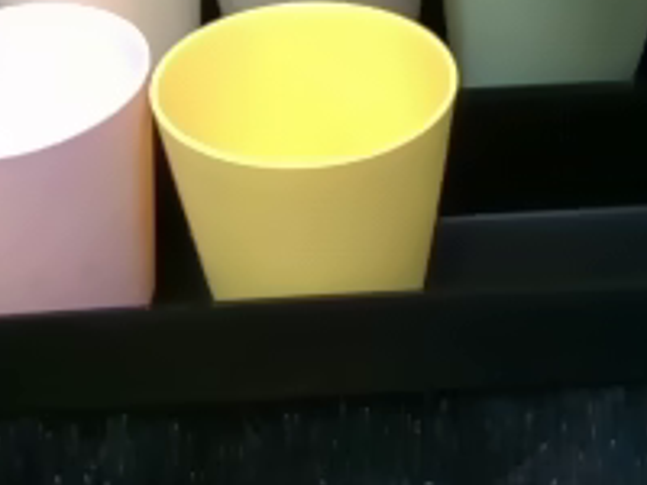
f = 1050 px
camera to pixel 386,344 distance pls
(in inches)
about 12.1 inches
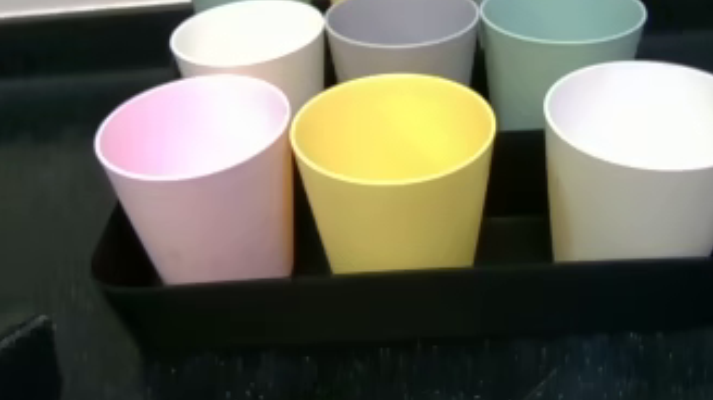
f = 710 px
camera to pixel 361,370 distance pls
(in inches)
about 12.4 inches
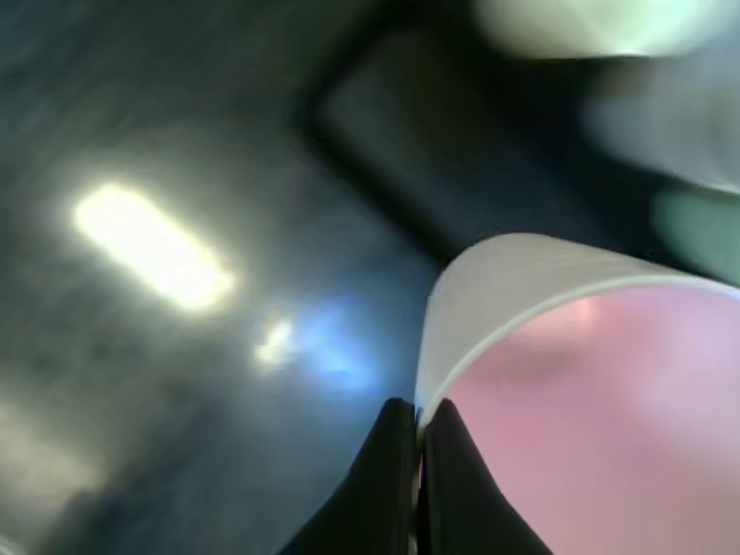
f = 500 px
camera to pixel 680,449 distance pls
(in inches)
about 5.8 inches
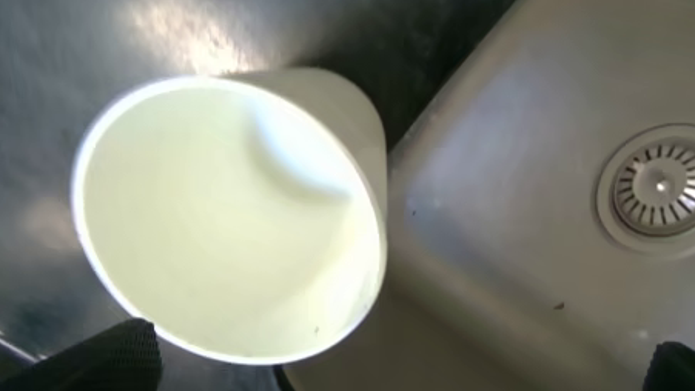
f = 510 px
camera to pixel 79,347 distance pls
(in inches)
about 3.4 inches
